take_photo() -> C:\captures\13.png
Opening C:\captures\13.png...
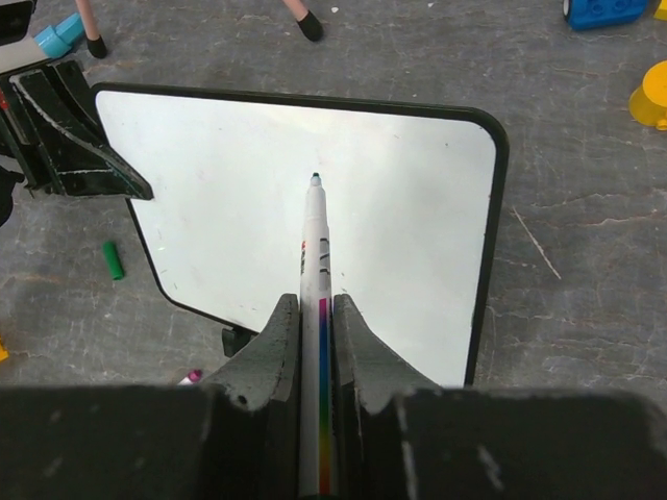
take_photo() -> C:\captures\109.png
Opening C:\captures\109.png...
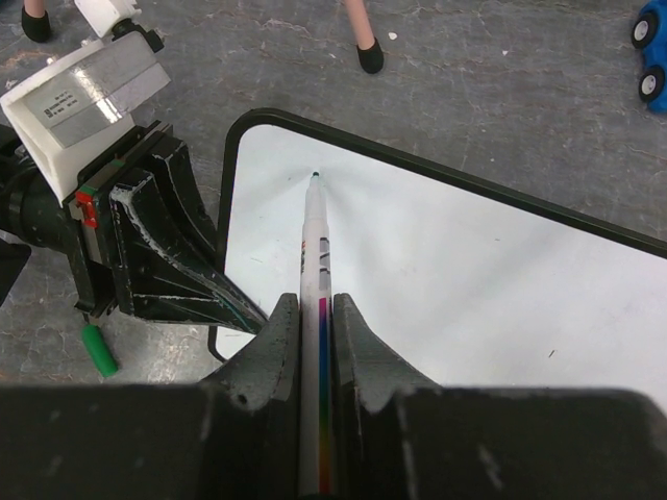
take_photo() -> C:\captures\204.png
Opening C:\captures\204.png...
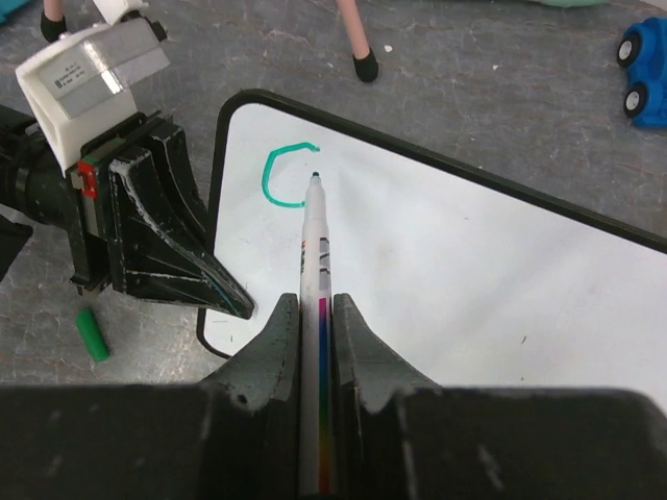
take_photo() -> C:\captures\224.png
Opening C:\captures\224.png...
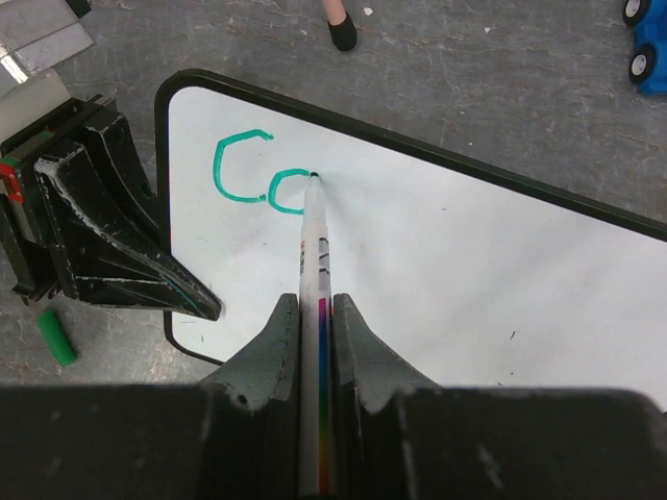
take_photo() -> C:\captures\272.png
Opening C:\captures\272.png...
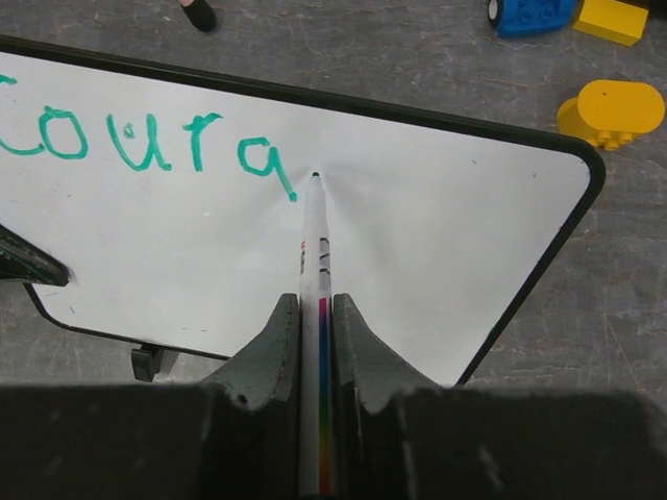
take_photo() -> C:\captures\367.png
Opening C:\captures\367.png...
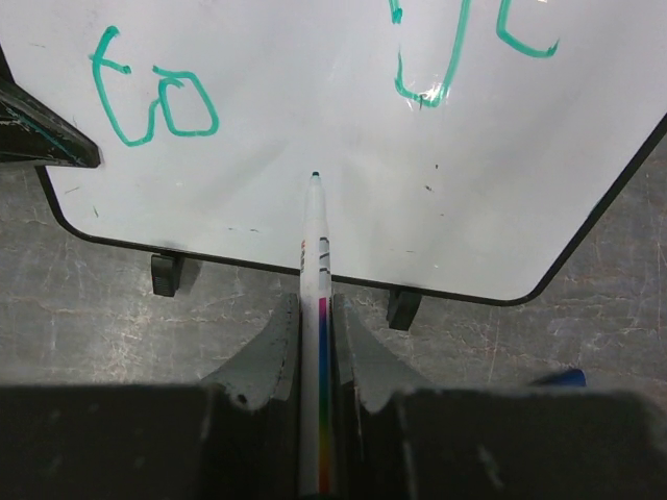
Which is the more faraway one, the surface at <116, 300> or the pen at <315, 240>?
The surface at <116, 300>
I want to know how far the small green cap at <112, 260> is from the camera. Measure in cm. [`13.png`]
Around 47.0 cm
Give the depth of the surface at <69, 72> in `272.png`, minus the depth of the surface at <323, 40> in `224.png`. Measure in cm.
-18.2 cm
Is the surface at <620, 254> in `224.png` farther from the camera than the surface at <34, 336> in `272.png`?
No
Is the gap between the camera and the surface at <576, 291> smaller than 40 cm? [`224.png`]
Yes
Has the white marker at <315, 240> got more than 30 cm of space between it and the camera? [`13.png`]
No
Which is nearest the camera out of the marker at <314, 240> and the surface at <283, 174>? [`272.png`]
The marker at <314, 240>
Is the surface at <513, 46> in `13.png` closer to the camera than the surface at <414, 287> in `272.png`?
No
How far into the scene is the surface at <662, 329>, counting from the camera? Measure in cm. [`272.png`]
Around 34.6 cm
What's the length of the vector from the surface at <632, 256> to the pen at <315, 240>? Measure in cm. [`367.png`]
Around 28.1 cm
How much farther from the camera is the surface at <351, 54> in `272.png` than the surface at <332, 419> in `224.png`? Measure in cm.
27.4 cm
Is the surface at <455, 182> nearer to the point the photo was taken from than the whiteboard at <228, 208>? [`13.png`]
Yes
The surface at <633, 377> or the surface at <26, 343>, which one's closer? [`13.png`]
The surface at <633, 377>
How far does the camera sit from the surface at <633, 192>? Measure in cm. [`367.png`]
Around 33.0 cm
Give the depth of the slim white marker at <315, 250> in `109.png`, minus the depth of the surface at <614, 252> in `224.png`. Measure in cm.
-3.4 cm
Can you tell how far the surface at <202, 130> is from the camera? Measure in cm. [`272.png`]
Around 19.2 cm
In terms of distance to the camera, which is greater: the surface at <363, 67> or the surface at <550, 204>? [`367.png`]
The surface at <550, 204>
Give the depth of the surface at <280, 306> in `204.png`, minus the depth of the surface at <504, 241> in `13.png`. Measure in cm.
-24.6 cm
